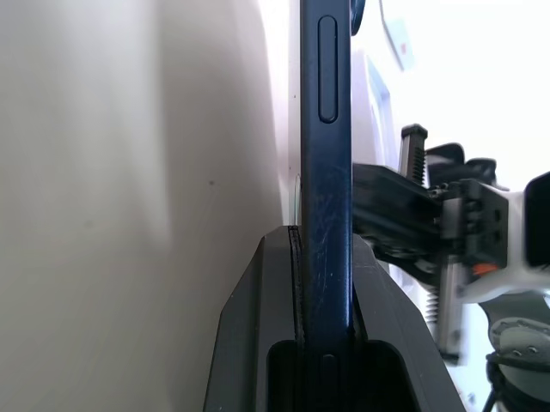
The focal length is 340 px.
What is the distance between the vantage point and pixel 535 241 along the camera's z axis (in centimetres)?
14.0

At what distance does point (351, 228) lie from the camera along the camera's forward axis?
6.3 centimetres

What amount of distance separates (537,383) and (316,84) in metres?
0.310

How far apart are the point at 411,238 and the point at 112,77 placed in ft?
0.407

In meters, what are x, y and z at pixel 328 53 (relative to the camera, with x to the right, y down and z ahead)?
(0.010, -0.030, 0.064)

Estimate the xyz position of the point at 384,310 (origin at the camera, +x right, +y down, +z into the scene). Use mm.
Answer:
(21, 20, 66)

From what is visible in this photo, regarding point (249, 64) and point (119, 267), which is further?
point (249, 64)

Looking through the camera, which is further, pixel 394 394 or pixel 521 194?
pixel 521 194

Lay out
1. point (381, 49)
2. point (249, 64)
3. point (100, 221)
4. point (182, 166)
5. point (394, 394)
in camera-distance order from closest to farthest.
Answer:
point (394, 394) → point (100, 221) → point (182, 166) → point (249, 64) → point (381, 49)

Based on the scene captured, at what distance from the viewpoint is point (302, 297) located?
2.39 inches

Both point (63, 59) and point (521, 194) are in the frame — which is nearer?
point (63, 59)

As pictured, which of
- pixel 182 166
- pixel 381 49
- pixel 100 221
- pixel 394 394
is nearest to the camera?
pixel 394 394

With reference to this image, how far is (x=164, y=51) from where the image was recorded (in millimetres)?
100

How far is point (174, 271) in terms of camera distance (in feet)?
0.297

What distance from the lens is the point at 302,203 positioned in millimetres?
63

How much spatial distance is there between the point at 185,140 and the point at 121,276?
1.75 inches

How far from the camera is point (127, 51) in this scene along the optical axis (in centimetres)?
8.8

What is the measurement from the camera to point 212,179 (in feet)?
0.360

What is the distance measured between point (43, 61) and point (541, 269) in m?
0.185

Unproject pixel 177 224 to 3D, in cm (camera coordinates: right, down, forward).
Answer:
(-2.8, 0.4, 9.5)

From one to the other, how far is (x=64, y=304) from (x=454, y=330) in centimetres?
14.4

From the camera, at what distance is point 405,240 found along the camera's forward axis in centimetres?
14.3

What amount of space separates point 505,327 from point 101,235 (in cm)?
28.9
